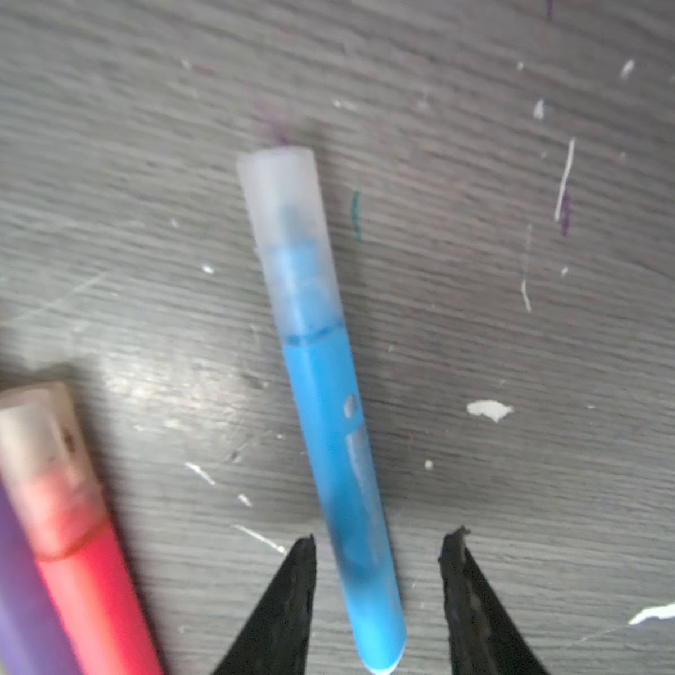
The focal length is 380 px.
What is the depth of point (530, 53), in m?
0.081
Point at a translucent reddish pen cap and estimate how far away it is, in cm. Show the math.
Location: (28, 423)
Opposite edges: (17, 389), (72, 552)
Size in the image = sqrt((72 - 17)**2 + (552 - 389)**2) = 172 px
True size ~ 3.8 cm
Depth = focal length * true size / size in the image = 380 * 3.8 / 172 = 8.4 cm
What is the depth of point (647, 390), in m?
0.109
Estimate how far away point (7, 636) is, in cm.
9.3
